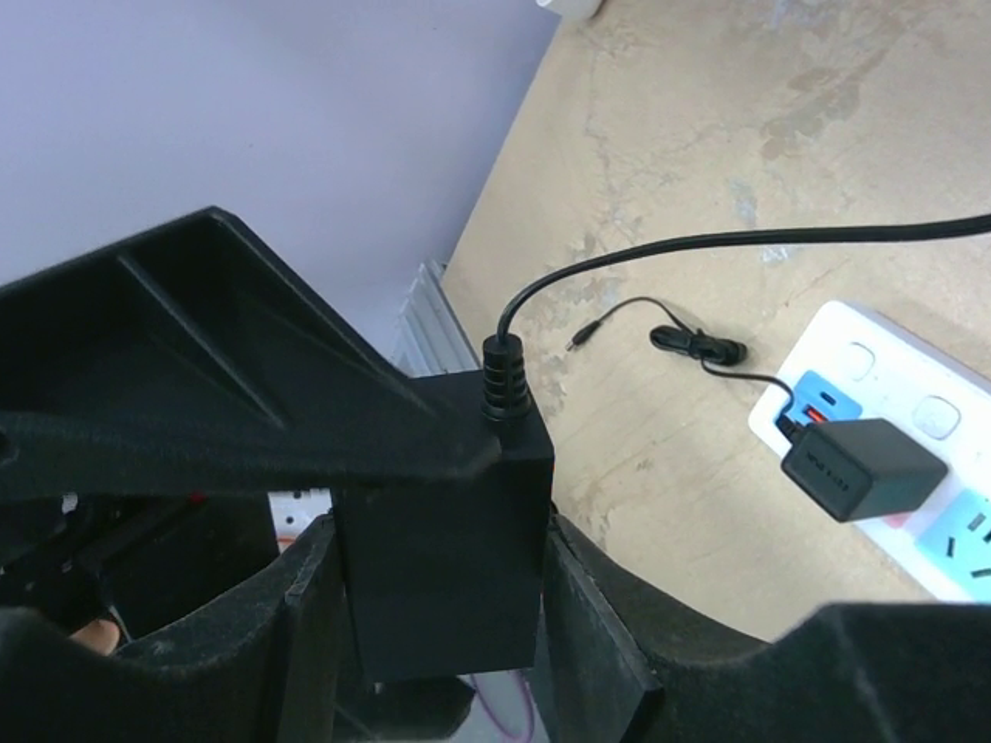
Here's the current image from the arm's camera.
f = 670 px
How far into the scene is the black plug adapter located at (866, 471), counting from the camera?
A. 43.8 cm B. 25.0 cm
B
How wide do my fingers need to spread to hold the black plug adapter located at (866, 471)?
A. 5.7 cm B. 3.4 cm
A
